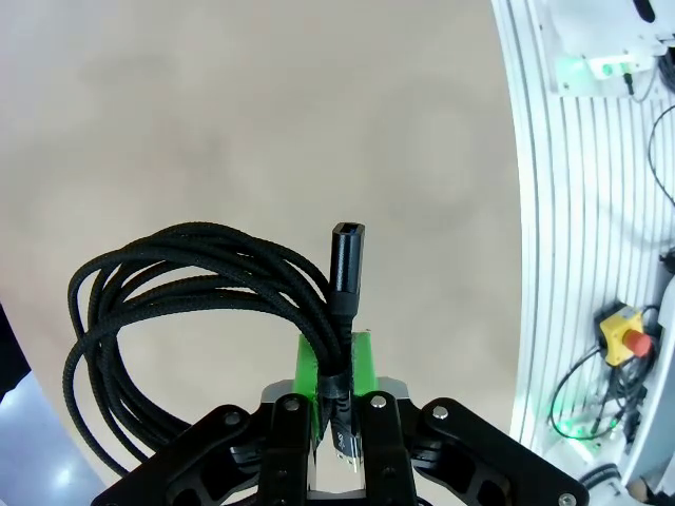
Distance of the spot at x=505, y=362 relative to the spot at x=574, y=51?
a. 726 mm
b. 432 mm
b.
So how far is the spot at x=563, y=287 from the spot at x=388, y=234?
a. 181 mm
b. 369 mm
b.
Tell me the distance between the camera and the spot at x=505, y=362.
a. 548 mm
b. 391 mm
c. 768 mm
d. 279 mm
b.
